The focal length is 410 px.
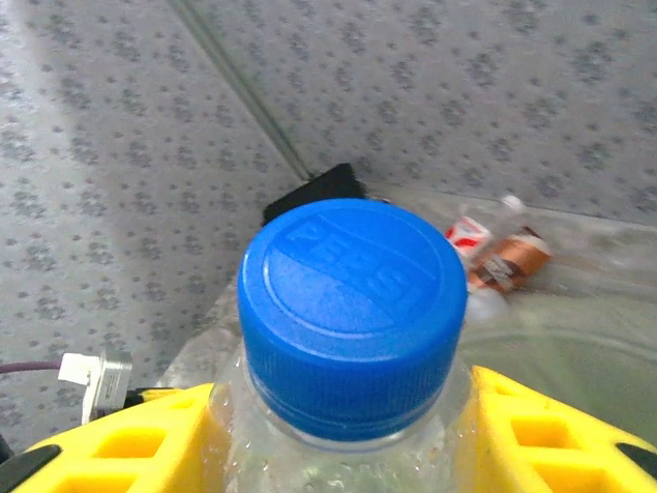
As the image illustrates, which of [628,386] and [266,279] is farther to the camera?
[628,386]

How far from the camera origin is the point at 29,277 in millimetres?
638

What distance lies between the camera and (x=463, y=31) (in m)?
0.457

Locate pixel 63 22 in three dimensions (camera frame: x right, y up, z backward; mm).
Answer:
(-393, 333, -596)

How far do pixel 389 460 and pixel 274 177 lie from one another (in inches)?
35.03

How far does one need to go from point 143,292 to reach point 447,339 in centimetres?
80.8

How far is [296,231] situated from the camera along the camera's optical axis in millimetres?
75

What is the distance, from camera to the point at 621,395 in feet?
0.655

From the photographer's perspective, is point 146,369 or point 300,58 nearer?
point 300,58

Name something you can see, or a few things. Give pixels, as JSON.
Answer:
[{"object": "clear blue-capped bottle", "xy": [350, 309]}]

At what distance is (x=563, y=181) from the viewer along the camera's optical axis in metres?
0.551

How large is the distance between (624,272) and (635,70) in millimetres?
237

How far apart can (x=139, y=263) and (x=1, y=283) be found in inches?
8.03

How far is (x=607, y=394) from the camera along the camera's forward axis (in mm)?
205

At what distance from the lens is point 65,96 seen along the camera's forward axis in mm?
618

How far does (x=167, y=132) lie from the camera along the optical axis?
0.737 m

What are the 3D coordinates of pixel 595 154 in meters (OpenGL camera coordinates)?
(0.326, 0.112, -0.487)

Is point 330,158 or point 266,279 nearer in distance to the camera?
point 266,279
